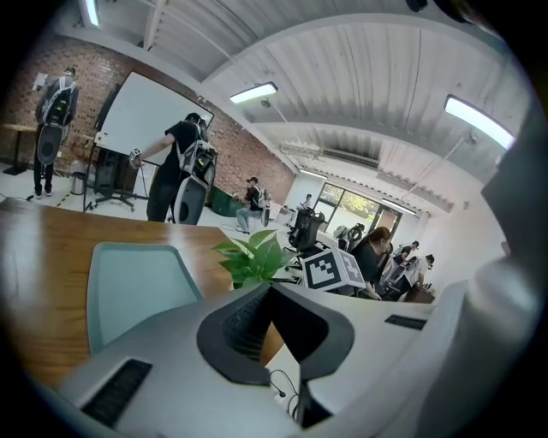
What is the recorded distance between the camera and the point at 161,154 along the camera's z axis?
1.291 meters

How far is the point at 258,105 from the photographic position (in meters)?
2.758

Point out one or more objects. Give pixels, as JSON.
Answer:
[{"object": "flower", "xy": [253, 256]}]

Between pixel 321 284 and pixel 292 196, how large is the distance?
593.6 cm

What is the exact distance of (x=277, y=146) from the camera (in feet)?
15.252

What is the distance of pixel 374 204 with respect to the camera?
4.234 metres

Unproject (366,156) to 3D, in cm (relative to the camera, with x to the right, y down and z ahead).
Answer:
(252.7, -161.3, 283.7)

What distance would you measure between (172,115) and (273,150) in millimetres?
3912

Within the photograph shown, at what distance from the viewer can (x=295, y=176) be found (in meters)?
5.954

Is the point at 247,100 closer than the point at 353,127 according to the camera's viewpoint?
No

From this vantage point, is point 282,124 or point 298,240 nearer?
point 298,240

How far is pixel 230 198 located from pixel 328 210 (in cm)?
385.5

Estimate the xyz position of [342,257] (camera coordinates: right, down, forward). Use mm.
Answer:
(111, 63, 184)

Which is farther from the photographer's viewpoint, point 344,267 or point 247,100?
point 247,100

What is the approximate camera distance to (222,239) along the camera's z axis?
24.28 inches

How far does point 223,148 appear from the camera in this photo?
10.439 ft

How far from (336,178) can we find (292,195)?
2.101 meters

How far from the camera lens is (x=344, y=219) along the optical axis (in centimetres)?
484.4
